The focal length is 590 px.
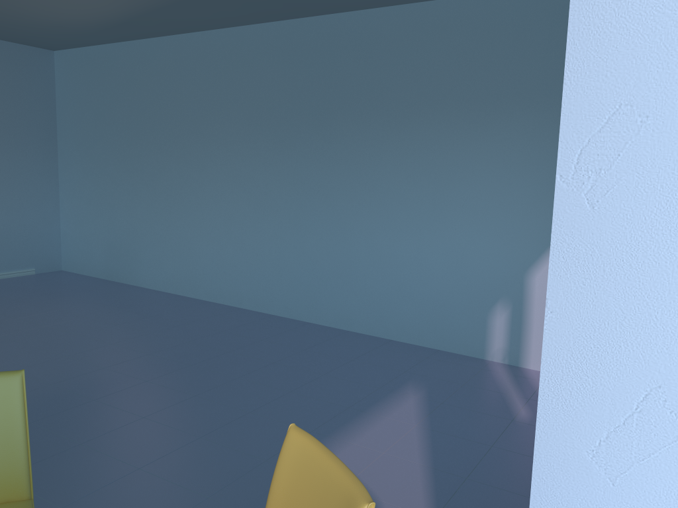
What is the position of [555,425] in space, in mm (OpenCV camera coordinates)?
(244, 194, 661)

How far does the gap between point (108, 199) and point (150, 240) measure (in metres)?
0.78

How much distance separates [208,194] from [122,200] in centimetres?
130

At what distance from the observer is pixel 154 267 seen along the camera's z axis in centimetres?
596

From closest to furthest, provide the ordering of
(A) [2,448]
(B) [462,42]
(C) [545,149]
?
(A) [2,448] → (C) [545,149] → (B) [462,42]

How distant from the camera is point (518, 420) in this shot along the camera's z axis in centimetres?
304

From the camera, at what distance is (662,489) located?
61 centimetres

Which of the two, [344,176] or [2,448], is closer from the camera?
[2,448]

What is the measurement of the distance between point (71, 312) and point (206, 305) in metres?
1.12

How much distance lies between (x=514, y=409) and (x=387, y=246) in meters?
1.61

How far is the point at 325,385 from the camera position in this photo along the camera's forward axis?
11.3 ft

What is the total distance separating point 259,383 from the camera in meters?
3.46

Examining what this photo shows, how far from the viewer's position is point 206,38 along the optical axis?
213 inches

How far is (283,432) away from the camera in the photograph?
2.81 meters

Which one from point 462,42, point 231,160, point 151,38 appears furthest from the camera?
point 151,38

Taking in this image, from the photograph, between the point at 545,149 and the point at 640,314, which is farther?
the point at 545,149

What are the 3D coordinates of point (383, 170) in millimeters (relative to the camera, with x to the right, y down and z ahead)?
(336, -630, 4420)

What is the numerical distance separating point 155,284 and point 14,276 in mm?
1756

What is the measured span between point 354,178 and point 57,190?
4057mm

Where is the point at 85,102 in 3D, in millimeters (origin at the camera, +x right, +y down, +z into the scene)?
(-2748, -1645, 6356)

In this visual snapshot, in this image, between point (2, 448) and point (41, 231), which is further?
point (41, 231)

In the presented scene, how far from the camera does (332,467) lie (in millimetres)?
1119

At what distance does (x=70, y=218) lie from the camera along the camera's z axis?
265 inches
